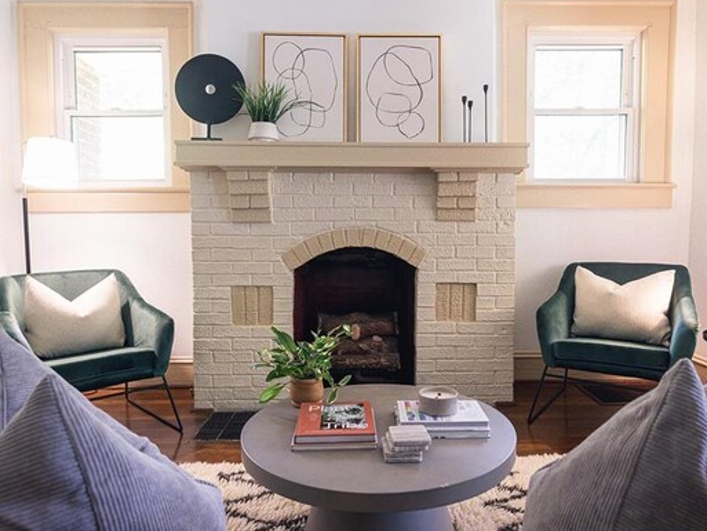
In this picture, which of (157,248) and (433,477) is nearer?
(433,477)

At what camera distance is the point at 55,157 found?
2.83 m

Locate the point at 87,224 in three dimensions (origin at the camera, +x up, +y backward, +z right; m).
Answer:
(0.27, -3.28, -1.75)

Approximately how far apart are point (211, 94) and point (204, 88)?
0.05m

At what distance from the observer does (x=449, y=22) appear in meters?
3.04

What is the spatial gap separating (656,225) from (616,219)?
0.90 feet

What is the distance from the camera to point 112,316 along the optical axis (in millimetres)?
2758

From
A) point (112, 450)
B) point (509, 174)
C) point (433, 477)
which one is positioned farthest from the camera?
point (509, 174)

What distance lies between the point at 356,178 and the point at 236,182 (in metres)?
0.69

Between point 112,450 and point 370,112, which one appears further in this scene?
point 370,112

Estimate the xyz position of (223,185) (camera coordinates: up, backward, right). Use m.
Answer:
(0.47, -2.90, -0.75)

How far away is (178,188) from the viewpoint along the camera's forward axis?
3266mm

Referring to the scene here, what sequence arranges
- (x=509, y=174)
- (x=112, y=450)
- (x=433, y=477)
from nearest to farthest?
(x=112, y=450) < (x=433, y=477) < (x=509, y=174)

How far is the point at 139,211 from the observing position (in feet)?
10.8

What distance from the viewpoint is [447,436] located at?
1555mm

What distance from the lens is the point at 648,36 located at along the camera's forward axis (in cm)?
324

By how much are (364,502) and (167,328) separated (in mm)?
1719

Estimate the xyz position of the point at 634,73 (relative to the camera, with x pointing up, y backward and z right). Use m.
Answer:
(1.29, -3.32, 1.90)

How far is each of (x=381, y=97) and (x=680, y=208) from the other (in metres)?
2.13

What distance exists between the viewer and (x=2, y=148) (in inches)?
124

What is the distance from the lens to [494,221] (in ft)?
9.58

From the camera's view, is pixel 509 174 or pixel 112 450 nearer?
pixel 112 450

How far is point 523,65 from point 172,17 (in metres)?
2.31
